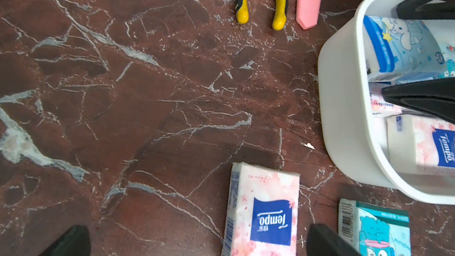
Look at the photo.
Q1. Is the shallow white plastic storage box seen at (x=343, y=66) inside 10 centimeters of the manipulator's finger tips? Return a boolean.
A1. False

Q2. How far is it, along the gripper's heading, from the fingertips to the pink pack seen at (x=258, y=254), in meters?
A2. That'd be 0.039 meters.

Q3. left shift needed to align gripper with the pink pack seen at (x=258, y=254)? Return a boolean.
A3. False

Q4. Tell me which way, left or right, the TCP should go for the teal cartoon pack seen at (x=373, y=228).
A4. I'd say right.

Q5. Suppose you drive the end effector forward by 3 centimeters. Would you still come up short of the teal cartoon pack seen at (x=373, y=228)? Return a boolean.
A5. True

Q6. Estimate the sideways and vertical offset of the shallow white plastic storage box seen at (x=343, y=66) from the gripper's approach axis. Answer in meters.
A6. It's 0.125 meters to the right and 0.025 meters up in the gripper's frame.

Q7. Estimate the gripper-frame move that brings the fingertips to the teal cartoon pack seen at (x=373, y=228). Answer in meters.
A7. In the end effector's own frame, reaching the teal cartoon pack seen at (x=373, y=228) takes a move of 0.145 meters to the right, 0.084 meters down and 0.064 meters forward.

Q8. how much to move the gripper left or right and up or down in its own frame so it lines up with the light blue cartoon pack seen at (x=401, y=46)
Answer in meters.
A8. To line the gripper up with the light blue cartoon pack seen at (x=401, y=46) in its own frame, it should move 0.176 meters to the right and 0.039 meters up.

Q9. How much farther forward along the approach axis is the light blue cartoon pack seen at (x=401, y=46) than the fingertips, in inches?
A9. Approximately 5.4 inches.

